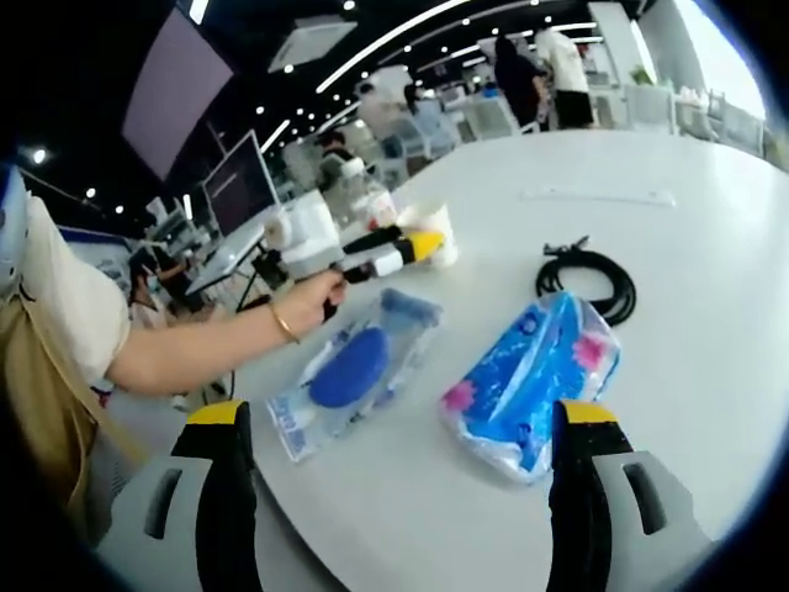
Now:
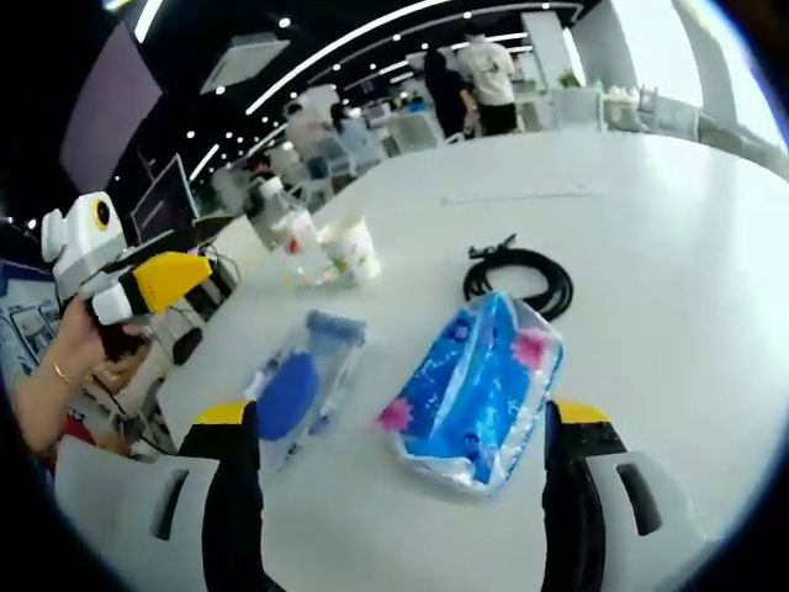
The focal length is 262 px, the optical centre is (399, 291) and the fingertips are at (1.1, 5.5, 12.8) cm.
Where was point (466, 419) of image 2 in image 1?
[523, 409]
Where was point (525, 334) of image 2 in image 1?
[587, 336]
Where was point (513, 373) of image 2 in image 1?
[571, 372]
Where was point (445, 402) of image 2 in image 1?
[508, 390]
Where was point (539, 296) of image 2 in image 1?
[605, 301]
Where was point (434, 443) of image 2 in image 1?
[492, 427]
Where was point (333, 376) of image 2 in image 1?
[404, 354]
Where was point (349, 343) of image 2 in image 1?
[423, 324]
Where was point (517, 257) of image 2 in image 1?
[588, 259]
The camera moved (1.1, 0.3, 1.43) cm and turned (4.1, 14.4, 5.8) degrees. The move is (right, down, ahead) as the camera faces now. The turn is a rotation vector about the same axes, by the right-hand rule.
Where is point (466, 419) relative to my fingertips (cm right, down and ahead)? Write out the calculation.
Match in image 1: (523, 409)
Lens distortion: too large to triangulate
Estimated depth ~ 14.5 cm
Right of the camera ~ 4.1 cm
Down from the camera ~ 8.0 cm
Offset = (right, down, depth) - fingertips = (4.1, 8.0, 14.5) - (1.1, 5.5, 12.8) = (3.0, 2.5, 1.7) cm
Between the fingers? no
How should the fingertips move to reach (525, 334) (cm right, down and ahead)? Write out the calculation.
Match in image 1: (587, 336)
Lens distortion: too large to triangulate
Estimated depth ~ 18.4 cm
Right of the camera ~ 9.7 cm
Down from the camera ~ 3.4 cm
Offset = (right, down, depth) - fingertips = (9.7, 3.4, 18.4) - (1.1, 5.5, 12.8) = (8.6, -2.1, 5.6) cm
Between the fingers? no
